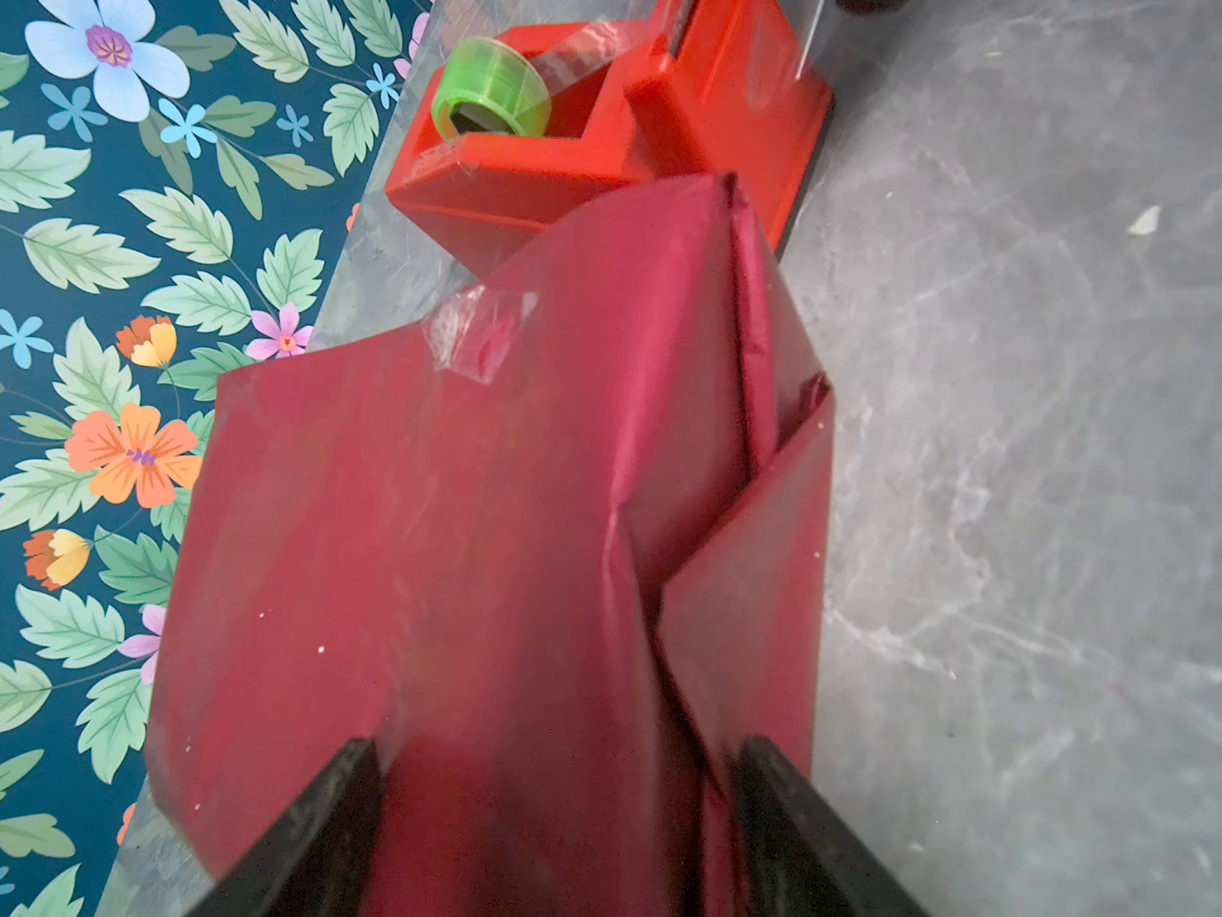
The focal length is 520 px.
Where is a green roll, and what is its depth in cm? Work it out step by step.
Position in the image: (491, 92)
Edges: (437, 89), (545, 85)
Apparent size = √((545 − 437)² + (89 − 85)²) = 108 px
True size ≈ 3.7 cm
Depth = focal length × true size / apparent size = 520 × 3.7 / 108 = 17.8 cm
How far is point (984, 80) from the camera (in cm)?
13.6
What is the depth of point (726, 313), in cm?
8.8
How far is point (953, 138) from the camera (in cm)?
13.7
